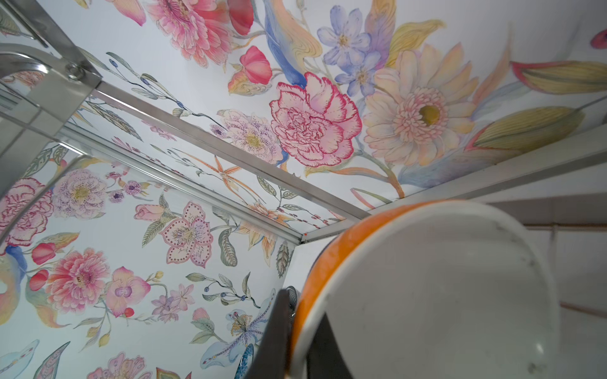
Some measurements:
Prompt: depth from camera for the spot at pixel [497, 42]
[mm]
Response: Depth: 152 mm.

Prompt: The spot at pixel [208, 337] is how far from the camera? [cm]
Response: About 56.1 cm.

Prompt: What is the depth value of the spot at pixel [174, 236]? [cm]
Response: The depth is 60.3 cm.

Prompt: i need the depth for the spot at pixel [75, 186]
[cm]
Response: Around 56.2 cm.

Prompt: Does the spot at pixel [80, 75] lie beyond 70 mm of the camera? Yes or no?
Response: Yes.

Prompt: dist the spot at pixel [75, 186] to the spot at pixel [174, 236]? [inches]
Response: approx 10.9 in

